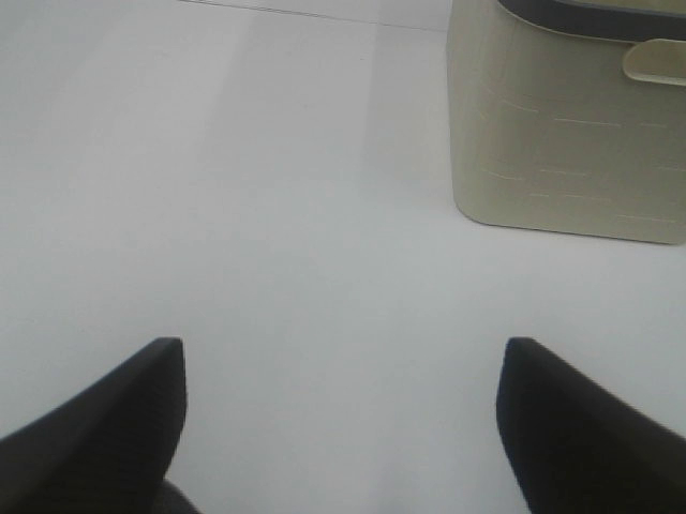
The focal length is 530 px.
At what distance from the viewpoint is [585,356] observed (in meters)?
0.406

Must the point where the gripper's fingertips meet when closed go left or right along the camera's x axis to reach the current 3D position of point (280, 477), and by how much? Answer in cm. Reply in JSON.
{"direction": "left", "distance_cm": 4.0}

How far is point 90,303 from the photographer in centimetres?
41.5

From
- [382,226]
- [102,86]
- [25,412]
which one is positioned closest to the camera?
[25,412]

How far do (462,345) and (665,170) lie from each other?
197 millimetres

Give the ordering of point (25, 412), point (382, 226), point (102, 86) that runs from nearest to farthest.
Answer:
point (25, 412) → point (382, 226) → point (102, 86)

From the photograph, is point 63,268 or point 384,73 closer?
point 63,268

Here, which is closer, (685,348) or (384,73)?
(685,348)

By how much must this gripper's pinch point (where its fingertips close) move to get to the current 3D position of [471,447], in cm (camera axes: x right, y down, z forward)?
(8.5, 10.8, 23.9)

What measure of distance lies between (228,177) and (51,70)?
0.870 feet

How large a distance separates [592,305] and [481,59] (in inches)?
8.43

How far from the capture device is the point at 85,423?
0.081 metres

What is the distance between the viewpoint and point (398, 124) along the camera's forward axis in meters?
0.570

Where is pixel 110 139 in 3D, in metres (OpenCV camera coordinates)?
(-0.229, -0.098, 0.533)

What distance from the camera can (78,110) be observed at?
1.829ft

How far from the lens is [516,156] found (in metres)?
0.409

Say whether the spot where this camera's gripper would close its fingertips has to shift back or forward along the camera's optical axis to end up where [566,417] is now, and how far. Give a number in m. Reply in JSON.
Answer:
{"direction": "back", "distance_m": 0.029}

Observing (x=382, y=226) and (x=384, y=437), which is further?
(x=382, y=226)

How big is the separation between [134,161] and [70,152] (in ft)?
0.206

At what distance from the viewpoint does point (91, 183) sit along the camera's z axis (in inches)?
19.44

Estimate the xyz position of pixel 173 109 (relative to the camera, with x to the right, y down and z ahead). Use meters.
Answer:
(-0.179, -0.135, 0.566)

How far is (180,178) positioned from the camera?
50.4cm

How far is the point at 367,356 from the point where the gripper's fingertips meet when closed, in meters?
0.284

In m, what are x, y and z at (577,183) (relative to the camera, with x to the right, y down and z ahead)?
(0.183, -0.043, 0.422)

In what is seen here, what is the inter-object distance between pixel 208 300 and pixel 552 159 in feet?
0.934

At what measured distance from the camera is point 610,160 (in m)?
0.397

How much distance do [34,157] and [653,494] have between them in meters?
0.563
